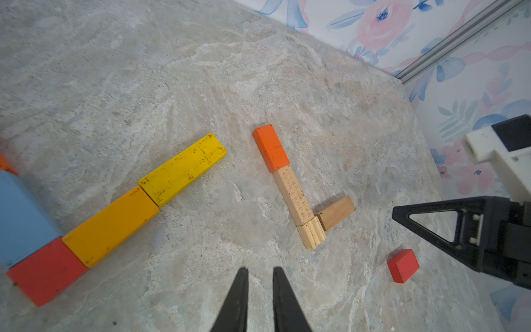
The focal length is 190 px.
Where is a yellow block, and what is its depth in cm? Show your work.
Position in the image: (102, 233)
Edges: (100, 211), (124, 240)
Span in the image = sqrt((124 - 100)^2 + (240 - 211)^2) = 38 px
True span: about 2.9 cm
Depth = focal length * true span / span in the image = 190 * 2.9 / 38 = 14.5 cm
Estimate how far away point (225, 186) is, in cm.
22.2
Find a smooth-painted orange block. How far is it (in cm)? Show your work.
Position in the image: (264, 134)
Edges: (260, 152), (280, 142)
Span in the image = sqrt((280 - 260)^2 + (152 - 142)^2) = 22 px
True span: about 3.1 cm
Depth = focal length * true span / span in the image = 190 * 3.1 / 22 = 26.8 cm
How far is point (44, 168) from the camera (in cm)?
15.5
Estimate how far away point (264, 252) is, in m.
0.22
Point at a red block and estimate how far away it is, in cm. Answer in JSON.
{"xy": [402, 265], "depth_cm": 30.3}
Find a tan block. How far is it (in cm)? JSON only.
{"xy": [299, 208], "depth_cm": 24.4}
